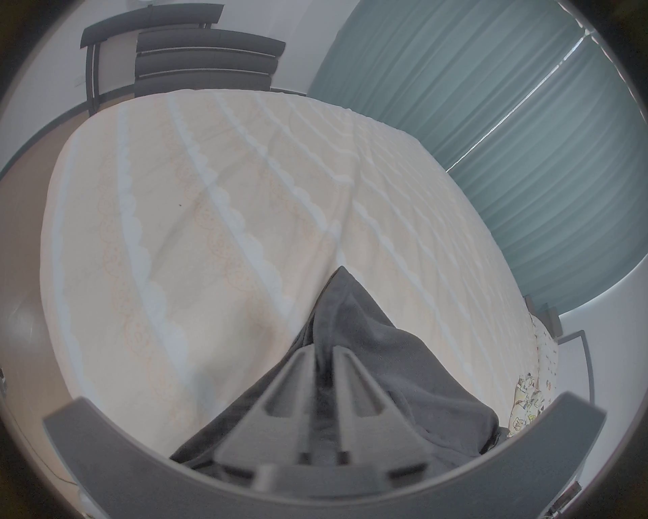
Say the depth of the surface at [288, 150].
Answer: 21.4 cm
Quick one: the surface at [353, 204] or the surface at [398, 303], which is farther out from the camera?
Answer: the surface at [353, 204]
So which is further, the surface at [319, 302] or the surface at [208, 145]?
Answer: the surface at [208, 145]
The surface at [353, 204] and the surface at [208, 145]: distance?
Answer: 18.9 cm
Range to the surface at [329, 217]?
Answer: 18.3 cm
